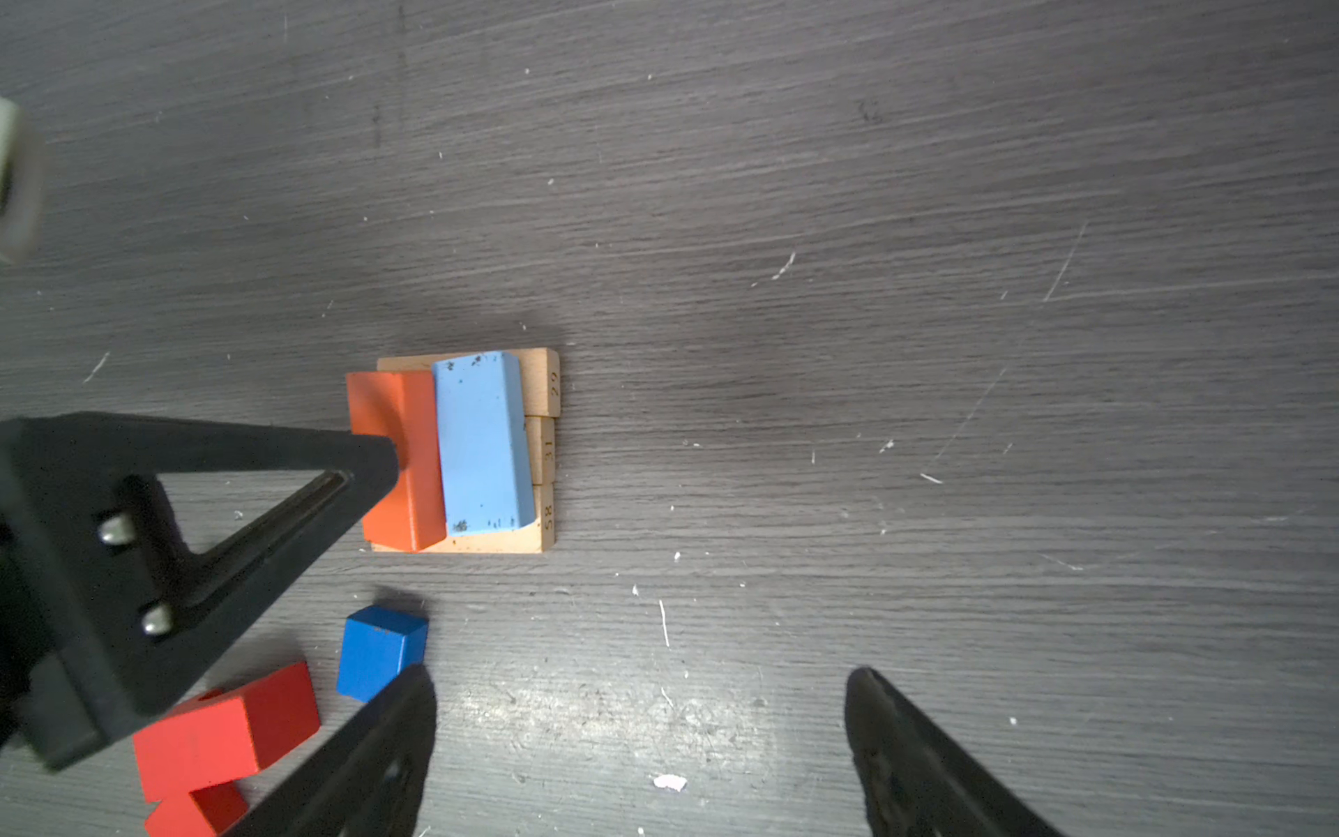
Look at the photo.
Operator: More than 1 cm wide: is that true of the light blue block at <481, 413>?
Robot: yes
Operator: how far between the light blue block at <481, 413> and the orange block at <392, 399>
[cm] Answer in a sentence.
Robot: A string stretched from the light blue block at <481, 413> to the orange block at <392, 399> would measure 3.1 cm.
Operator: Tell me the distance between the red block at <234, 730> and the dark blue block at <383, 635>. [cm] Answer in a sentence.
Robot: Measured in 3D, the distance from the red block at <234, 730> to the dark blue block at <383, 635> is 6.9 cm.
